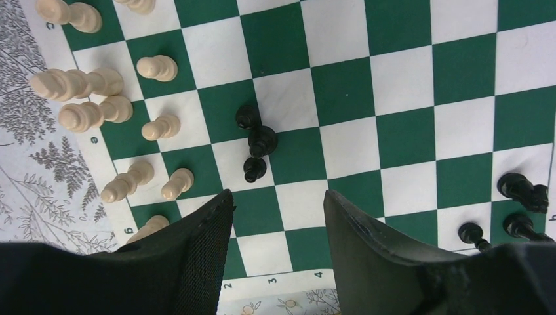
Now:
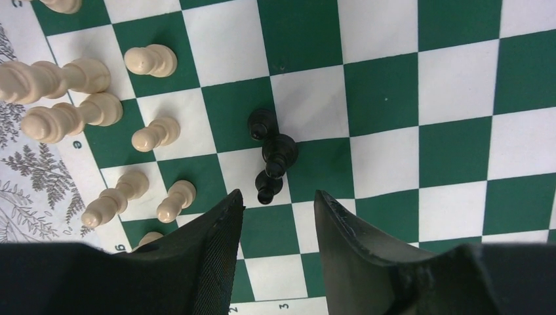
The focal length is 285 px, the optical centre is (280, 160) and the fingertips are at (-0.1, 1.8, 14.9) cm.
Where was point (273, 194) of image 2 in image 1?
[258, 175]
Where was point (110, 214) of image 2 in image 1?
[123, 193]
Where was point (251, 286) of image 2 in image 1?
[243, 263]
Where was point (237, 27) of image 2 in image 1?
[225, 41]
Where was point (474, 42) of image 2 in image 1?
[413, 47]
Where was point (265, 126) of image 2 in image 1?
[249, 117]
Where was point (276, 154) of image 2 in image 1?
[258, 140]
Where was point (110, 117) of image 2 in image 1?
[123, 115]
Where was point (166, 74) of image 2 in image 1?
[169, 79]
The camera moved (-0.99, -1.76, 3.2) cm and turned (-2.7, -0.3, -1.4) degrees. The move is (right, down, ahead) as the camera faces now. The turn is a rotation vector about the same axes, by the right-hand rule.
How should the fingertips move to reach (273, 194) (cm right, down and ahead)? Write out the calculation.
Same point in image 1: (258, 175)
Lens distortion: small
Without the rotation = (258, 175) rotated by (2.7, 0.3, 1.4) degrees = (259, 161)
Shift in y = 161 − 194 = -33 px
Pixels from centre = 161 − 160 = 1 px
Depth = (focal length × move down − pixels from centre × move ahead) / shift = (285 × (-1.76) − 1 × 3.2) / (-33) = (-501.6 − 3.2) / (-33) = -504.8 / (-33) = 15.3 cm
Right of the camera = (x − centre x) × depth / focal length = (273 − 280) × 15.3 / 285 = -0.4 cm
Down from the camera = (y − centre y) × depth / focal length = (194 − 160) × 15.3 / 285 = 1.8 cm
Offset = (right, down, depth) − fingertips = (-0.4, 1.8, 15.3) − (-0.1, 1.8, 14.9) = (-0.3, 0.0, 0.4) cm
Would closing now pinch that exact spot? yes
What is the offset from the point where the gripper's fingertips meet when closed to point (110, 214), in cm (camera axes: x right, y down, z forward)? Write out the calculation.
Same point in image 1: (123, 193)
Lens distortion: small
Without the rotation = (123, 193) rotated by (2.7, 0.3, 1.4) degrees = (125, 176)
Shift in y = 176 − 214 = -38 px
Pixels from centre = 176 − 160 = 16 px
Depth = (focal length × move down − pixels from centre × move ahead) / shift = (285 × (-1.76) − 16 × 3.2) / (-38) = (-501.6 − 51.2) / (-38) = -552.8 / (-38) = 14.5 cm
Right of the camera = (x − centre x) × depth / focal length = (110 − 280) × 14.5 / 285 = -8.6 cm
Down from the camera = (y − centre y) × depth / focal length = (214 − 160) × 14.5 / 285 = 2.7 cm
Offset = (right, down, depth) − fingertips = (-8.6, 2.7, 14.5) − (-0.1, 1.8, 14.9) = (-8.5, 0.9, -0.4) cm
Would closing now pinch that exact spot? no
